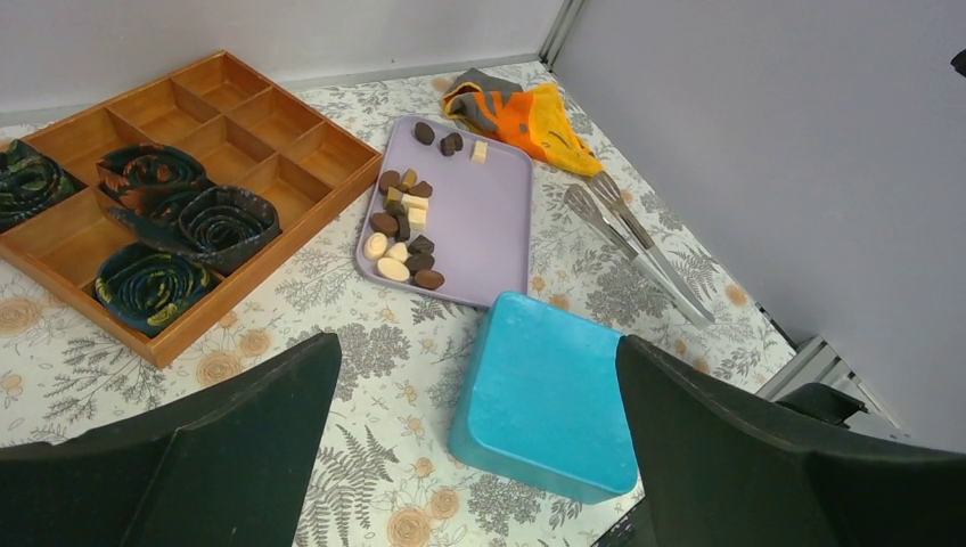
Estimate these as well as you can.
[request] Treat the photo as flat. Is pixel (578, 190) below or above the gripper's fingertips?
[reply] Pixel (578, 190) appears above the gripper's fingertips in the photo.
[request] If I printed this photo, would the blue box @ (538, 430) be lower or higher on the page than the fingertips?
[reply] The blue box @ (538, 430) is lower in the photo.
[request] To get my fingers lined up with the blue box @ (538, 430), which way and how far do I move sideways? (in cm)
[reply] 5.4 centimeters to the right to line up with the blue box @ (538, 430).
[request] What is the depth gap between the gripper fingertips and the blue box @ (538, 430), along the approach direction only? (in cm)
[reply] Around 11.2 centimeters to go.
